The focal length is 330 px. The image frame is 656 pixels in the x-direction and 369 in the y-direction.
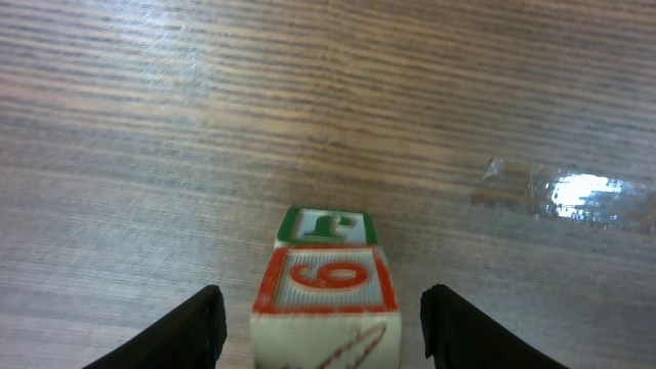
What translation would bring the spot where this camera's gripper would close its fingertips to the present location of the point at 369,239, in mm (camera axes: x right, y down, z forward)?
(13, -18, 4)

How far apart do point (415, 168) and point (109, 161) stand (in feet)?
0.36

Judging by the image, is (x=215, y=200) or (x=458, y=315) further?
(x=215, y=200)

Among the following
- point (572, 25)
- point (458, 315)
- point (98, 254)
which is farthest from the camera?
point (98, 254)

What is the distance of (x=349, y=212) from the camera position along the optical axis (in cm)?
12.1

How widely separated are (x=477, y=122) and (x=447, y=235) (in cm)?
4.2

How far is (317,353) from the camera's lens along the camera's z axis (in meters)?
0.07

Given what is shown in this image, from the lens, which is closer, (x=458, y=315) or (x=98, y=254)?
(x=458, y=315)

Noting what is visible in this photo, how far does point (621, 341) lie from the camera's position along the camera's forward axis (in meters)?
0.13

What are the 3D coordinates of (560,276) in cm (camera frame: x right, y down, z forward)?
(8.9, 3.5, 12.7)

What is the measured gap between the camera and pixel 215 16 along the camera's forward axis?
104mm

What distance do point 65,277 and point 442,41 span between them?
166 mm

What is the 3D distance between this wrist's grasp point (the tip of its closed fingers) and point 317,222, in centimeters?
2.6

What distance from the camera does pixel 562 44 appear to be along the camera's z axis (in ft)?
0.34

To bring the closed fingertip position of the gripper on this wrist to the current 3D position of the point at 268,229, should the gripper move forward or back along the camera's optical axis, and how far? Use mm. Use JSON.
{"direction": "forward", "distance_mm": 28}

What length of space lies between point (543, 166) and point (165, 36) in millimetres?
134

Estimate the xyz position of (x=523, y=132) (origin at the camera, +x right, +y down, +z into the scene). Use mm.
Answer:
(65, -18, 112)

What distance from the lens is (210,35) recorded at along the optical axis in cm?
10.5

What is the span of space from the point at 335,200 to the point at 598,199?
9.4 centimetres

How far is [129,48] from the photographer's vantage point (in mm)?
107

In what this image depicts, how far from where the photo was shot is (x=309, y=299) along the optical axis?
0.07 metres

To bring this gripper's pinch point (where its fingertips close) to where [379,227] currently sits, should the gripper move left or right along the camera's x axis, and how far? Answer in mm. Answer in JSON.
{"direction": "right", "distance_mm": 19}

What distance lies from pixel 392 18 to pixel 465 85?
0.105ft

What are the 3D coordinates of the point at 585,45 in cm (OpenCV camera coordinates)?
(8.1, -4.4, 10.4)

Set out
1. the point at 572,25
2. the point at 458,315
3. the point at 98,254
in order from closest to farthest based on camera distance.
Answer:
the point at 458,315
the point at 572,25
the point at 98,254

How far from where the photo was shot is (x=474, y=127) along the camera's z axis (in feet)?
0.37
